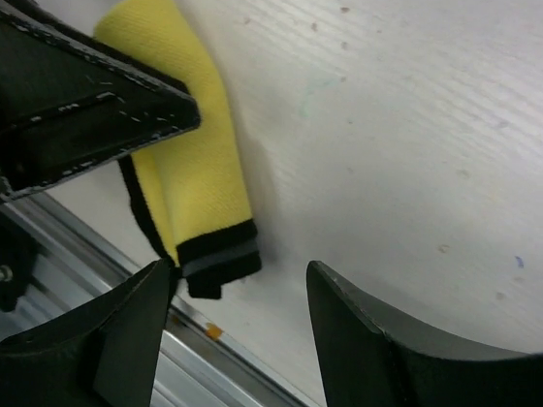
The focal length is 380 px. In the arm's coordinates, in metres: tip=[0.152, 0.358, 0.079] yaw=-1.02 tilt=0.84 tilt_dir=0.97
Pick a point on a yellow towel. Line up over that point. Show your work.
Yellow towel: pixel (190, 205)
Where the gripper would land: (289, 241)
Offset right in the picture ≈ -0.037 m
Offset up in the picture ≈ 0.022 m
Picture right, in the arm's axes = (cos(yaw), sin(yaw)) = (cos(-1.02), sin(-1.02)) = (0.523, -0.852)
Picture up, in the arm's axes = (-sin(yaw), cos(yaw)) = (0.852, 0.523)
Move = offset right × picture right + offset up × picture up = -0.037 × (0.523, -0.852) + 0.022 × (0.852, 0.523) = (-0.001, 0.043) m
Target = tip + move = (0.152, 0.358) + (-0.001, 0.043) = (0.151, 0.401) m
Length of the move = √((-0.001)² + 0.043²) = 0.043 m
Already lined up (within 0.02 m)? 0.043 ≥ 0.02, so no
